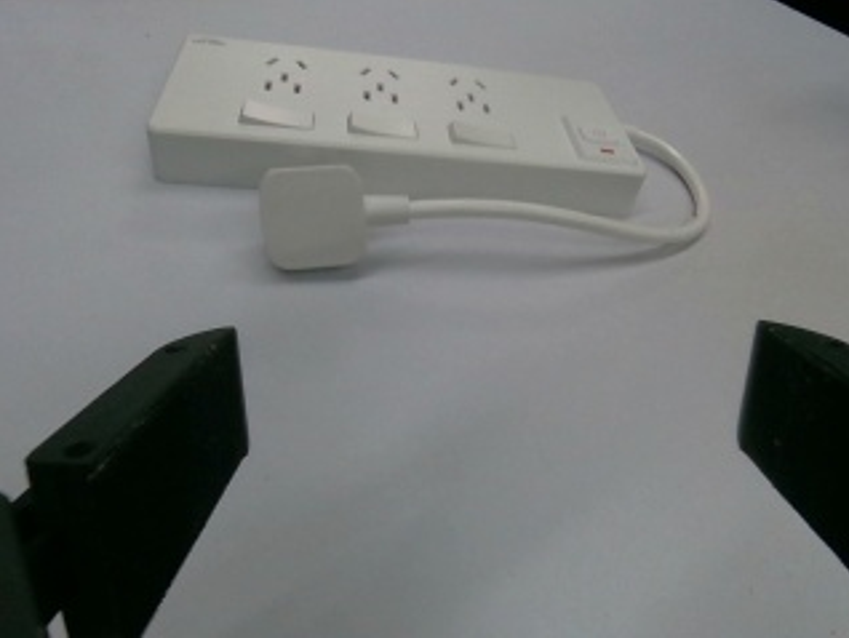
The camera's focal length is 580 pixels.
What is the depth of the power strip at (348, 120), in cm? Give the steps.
Physical span ≈ 20.8 cm
Opposite edges: (160, 106), (631, 142)
Span in the image = √((631 − 160)² + (142 − 106)²) = 472 px
Distance = focal length × physical span / span in the image = 580 × 20.8 / 472 = 25.6 cm
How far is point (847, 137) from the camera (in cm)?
37.9
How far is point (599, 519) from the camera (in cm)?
17.0
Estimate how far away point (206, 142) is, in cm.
22.9
